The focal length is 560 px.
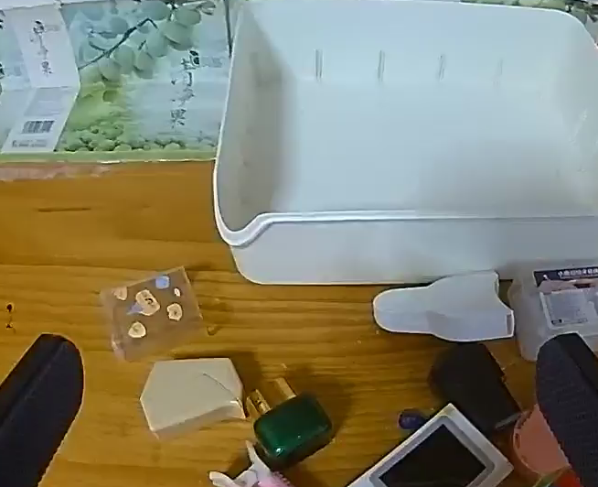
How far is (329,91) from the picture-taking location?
506mm

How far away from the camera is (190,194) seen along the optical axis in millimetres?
435

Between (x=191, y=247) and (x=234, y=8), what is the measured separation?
21.6 centimetres

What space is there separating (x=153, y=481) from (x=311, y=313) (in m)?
0.15

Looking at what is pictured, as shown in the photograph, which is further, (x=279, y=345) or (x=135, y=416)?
(x=279, y=345)

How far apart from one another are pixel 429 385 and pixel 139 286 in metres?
0.19

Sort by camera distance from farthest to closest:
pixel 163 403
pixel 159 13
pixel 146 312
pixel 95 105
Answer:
pixel 95 105 > pixel 159 13 > pixel 146 312 > pixel 163 403

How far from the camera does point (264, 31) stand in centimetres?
47.2

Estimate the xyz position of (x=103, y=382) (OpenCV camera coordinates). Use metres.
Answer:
(-0.125, 0.091, 0.340)

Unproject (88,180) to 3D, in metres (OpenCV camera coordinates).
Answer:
(-0.176, -0.050, 0.445)

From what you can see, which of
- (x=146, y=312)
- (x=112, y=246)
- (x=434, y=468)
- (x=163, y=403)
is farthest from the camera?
(x=112, y=246)

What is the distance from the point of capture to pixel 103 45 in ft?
1.59

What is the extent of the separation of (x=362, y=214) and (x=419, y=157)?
0.545 ft

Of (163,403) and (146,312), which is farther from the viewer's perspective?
(146,312)

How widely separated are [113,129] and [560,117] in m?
0.42

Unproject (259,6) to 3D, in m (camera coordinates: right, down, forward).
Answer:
(-0.035, -0.202, 0.453)

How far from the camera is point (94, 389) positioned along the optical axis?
33.7cm

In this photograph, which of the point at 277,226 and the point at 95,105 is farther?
the point at 95,105

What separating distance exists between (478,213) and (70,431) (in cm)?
28.1

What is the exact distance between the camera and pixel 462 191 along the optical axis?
432 millimetres

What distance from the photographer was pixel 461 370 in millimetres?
320

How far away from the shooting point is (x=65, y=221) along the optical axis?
41.8 cm

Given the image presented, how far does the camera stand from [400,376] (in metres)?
0.34
